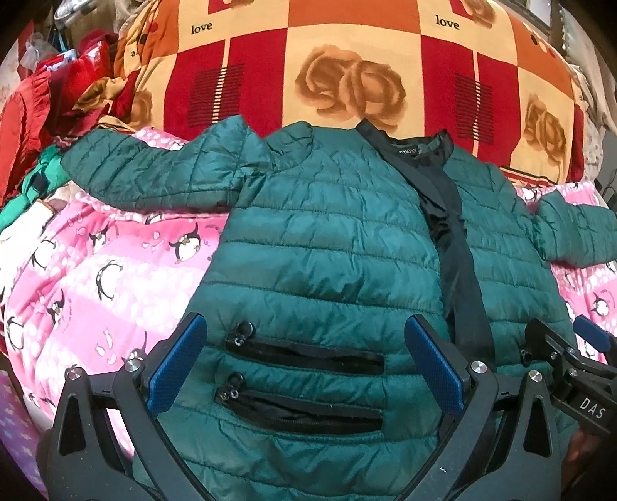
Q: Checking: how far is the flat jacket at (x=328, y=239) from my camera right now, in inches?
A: About 8.4 inches
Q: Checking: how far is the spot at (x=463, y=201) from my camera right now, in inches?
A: About 11.2 inches
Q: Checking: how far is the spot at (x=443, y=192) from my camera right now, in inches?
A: About 11.1 inches
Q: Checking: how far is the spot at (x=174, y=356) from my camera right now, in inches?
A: About 3.0 inches
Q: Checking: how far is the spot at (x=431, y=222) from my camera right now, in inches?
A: About 9.4 inches
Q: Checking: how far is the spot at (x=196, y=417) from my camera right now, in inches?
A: About 4.7 inches
